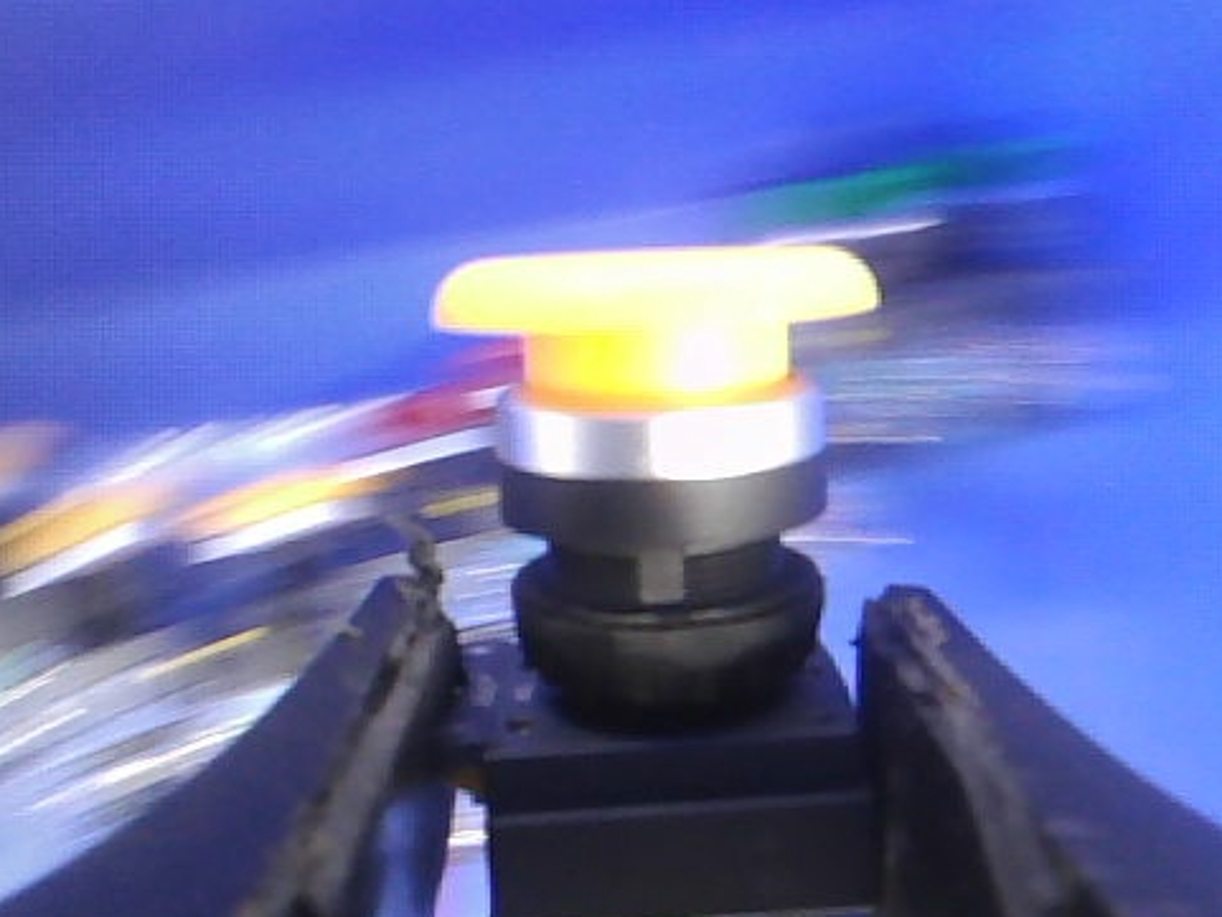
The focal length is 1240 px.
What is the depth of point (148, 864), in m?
0.065
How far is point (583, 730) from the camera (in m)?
0.098
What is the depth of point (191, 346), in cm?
36.0
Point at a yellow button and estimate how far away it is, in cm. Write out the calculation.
Location: (656, 326)
Endpoints: (653, 249), (658, 404)
Size in pixels = sqrt((658 - 653)^2 + (404 - 249)^2) = 155 px
Physical size: about 1.2 cm
Depth = focal length * physical size / size in pixels = 1240 * 1.2 / 155 = 9.6 cm
